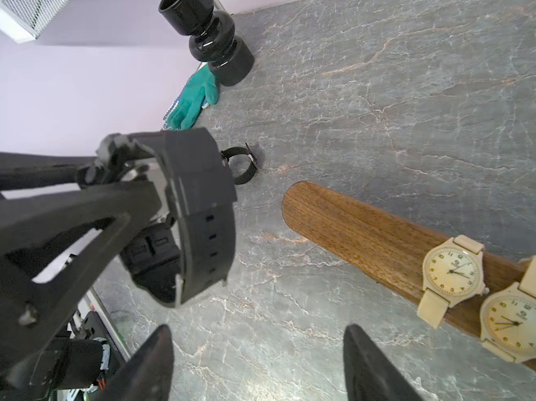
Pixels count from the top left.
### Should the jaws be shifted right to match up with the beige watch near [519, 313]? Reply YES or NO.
YES

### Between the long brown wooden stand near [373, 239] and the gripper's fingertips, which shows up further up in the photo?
the long brown wooden stand near [373, 239]

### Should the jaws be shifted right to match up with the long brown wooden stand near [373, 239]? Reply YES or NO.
YES

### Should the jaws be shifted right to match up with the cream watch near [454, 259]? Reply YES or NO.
YES

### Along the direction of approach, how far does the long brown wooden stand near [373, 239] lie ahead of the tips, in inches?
4.5 in

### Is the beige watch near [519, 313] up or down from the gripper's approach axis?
down

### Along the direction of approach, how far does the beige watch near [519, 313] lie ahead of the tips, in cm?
4.4 cm

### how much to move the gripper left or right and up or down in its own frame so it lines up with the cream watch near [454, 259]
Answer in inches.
right: 5.0 in, down: 1.1 in

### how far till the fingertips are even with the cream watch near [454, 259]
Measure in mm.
75 mm

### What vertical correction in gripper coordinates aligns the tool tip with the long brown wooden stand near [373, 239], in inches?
down: 1.6 in

